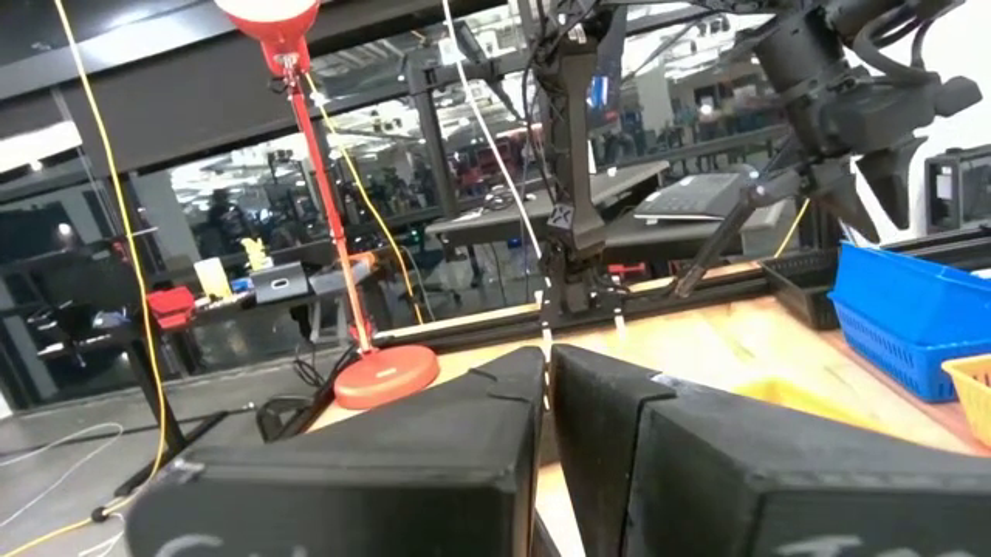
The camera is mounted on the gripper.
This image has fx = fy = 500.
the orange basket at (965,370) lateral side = right
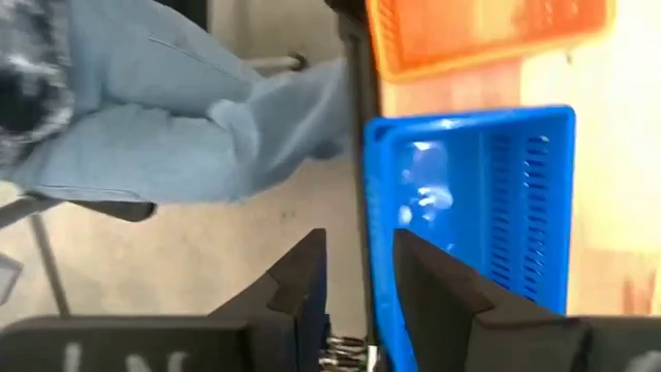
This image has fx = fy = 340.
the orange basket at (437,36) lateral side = right
